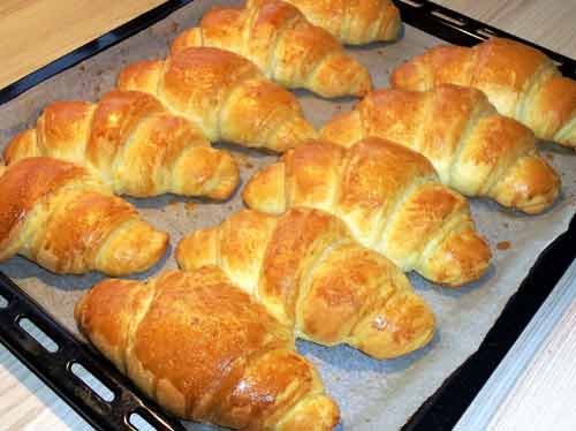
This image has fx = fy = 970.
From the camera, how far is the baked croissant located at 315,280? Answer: 51 centimetres
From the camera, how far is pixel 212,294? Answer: 49 centimetres
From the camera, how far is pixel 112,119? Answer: 57 centimetres
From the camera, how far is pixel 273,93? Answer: 61 centimetres
